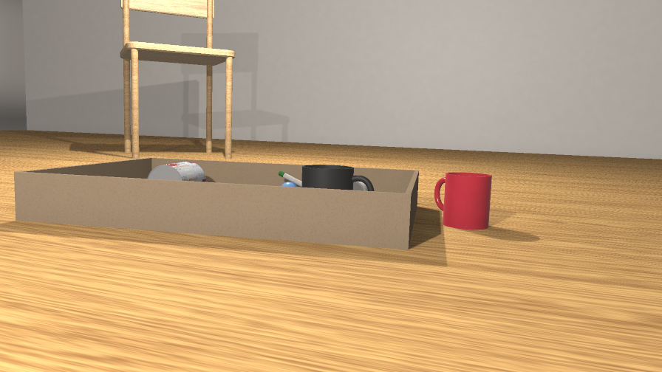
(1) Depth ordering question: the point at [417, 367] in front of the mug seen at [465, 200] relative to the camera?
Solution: yes
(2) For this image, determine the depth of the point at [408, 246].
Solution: 72.7 centimeters
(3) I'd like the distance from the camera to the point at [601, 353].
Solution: 39.5 centimeters
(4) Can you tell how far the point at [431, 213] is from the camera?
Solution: 101.2 centimeters
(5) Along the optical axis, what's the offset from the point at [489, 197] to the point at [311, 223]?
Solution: -14.4 centimeters
